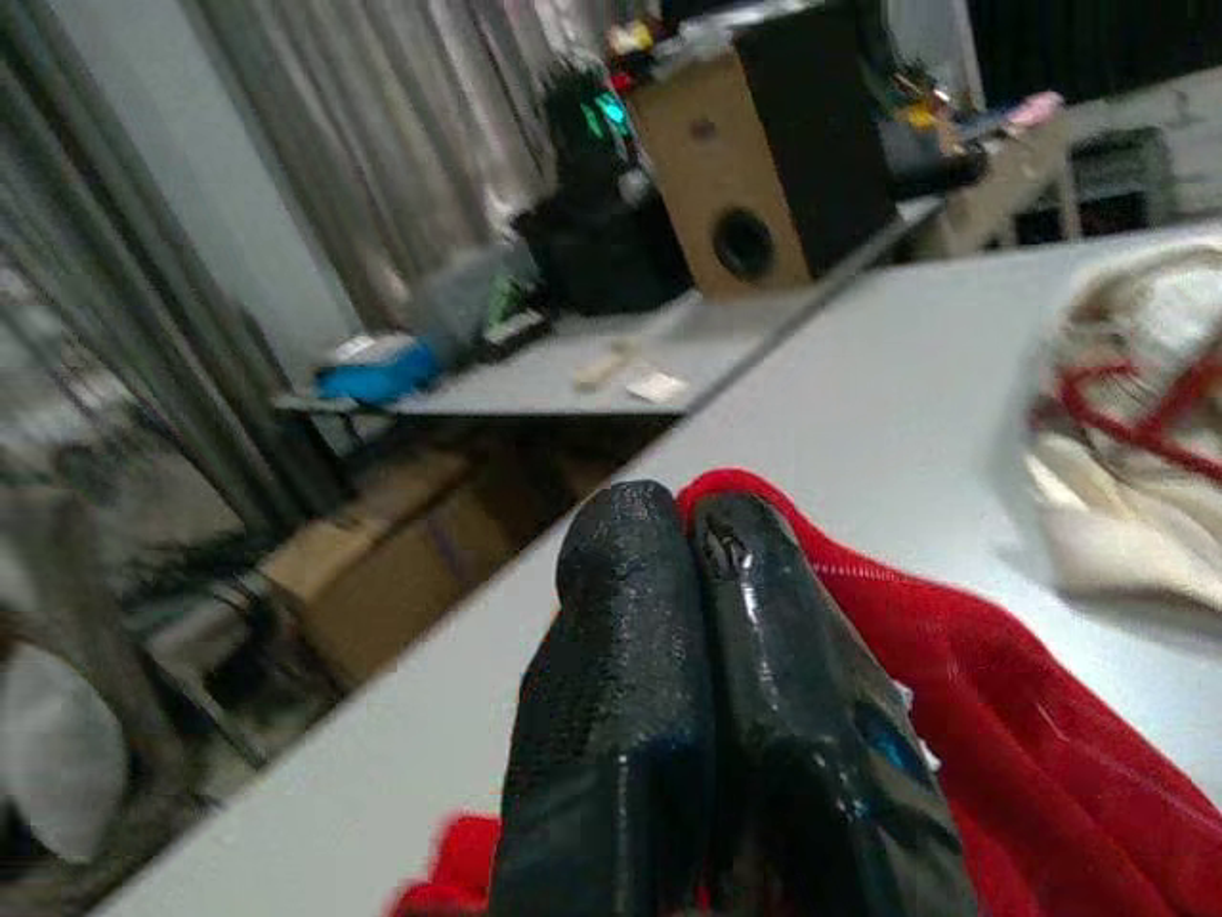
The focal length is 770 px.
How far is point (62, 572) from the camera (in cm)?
104.6
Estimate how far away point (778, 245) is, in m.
1.040
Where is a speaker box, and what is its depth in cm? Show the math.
Position in the image: (757, 132)
Edge pixels: (733, 40), (813, 279)
Span in the image = √((813 − 733)² + (279 − 40)²) = 252 px
Physical span ≈ 31.1 cm
Depth = focal length × physical span ÷ span in the image = 770 × 31.1 ÷ 252 = 95.0 cm
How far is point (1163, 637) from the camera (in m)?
0.379
